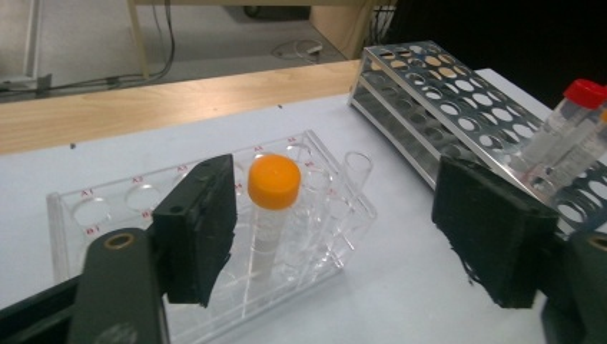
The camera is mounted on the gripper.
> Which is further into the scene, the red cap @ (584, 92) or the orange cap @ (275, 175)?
My answer is the red cap.
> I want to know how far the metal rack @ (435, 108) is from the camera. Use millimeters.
Around 270 millimetres.
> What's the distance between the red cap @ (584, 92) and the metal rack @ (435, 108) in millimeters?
97 millimetres
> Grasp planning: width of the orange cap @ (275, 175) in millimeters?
Roughly 20 millimetres.
